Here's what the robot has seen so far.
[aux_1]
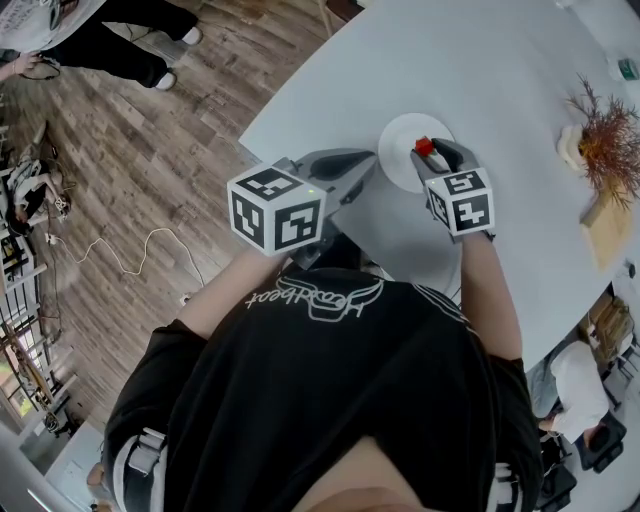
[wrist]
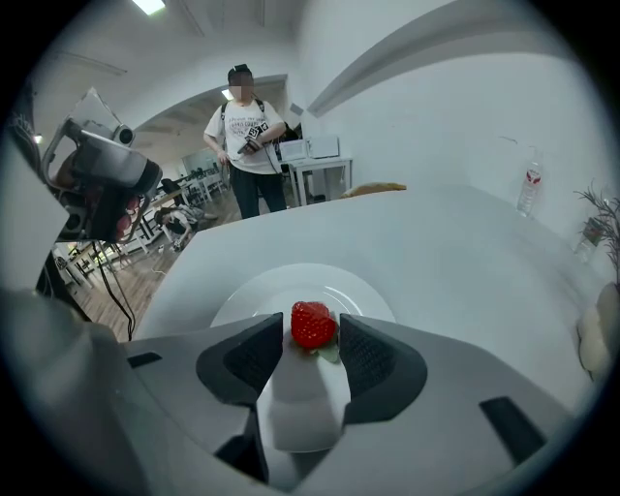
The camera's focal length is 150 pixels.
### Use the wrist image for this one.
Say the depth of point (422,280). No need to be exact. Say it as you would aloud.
Thirteen centimetres.

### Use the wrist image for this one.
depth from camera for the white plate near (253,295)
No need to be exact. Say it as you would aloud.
Thirteen centimetres.

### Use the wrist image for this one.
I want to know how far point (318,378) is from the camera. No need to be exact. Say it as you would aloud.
Eight centimetres.

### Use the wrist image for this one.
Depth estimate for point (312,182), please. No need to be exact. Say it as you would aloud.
Two hundred twenty-eight centimetres.

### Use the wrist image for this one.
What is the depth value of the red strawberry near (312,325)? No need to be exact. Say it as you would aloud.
Ten centimetres.

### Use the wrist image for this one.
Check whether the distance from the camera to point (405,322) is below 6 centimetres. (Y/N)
N.

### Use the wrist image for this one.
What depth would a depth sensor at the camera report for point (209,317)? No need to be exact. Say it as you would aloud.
Twelve centimetres.

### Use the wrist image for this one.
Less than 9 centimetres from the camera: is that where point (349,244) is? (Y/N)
N.

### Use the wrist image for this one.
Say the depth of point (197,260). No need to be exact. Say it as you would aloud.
Twenty-one centimetres.

